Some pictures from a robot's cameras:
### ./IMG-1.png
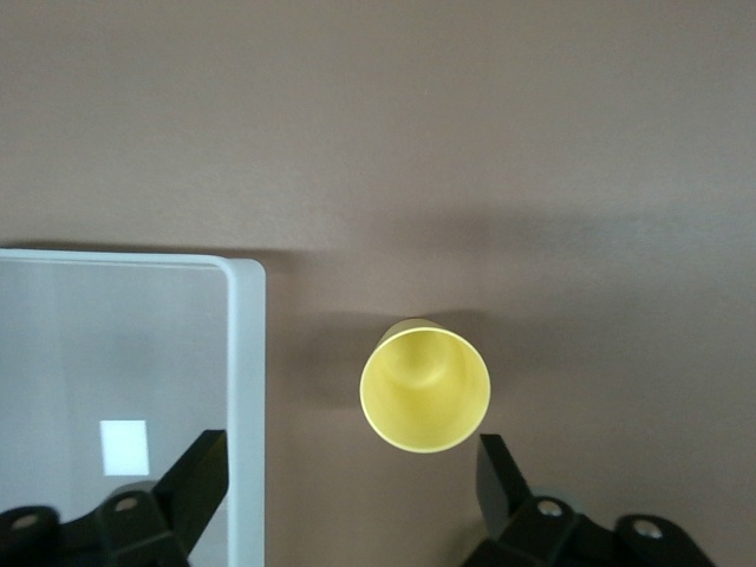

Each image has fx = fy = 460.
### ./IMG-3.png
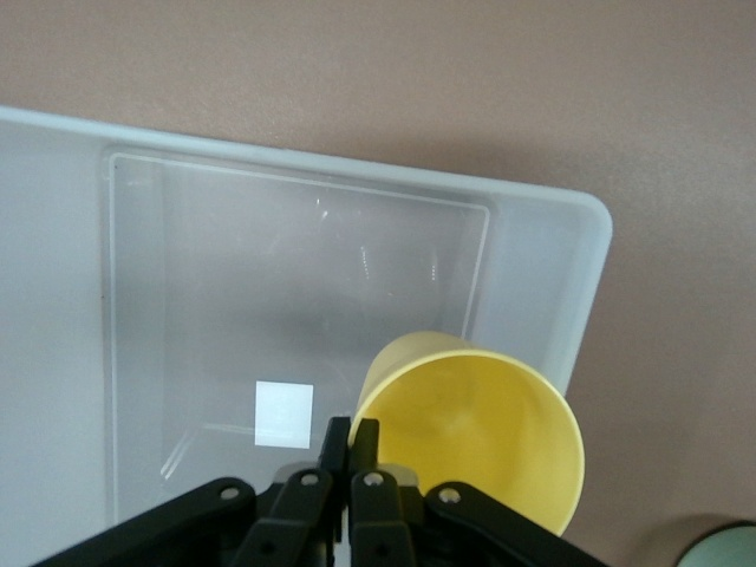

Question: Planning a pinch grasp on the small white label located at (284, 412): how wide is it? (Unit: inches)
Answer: 1.4 in

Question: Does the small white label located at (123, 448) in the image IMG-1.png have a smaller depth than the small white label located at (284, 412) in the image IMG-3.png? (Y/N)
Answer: N

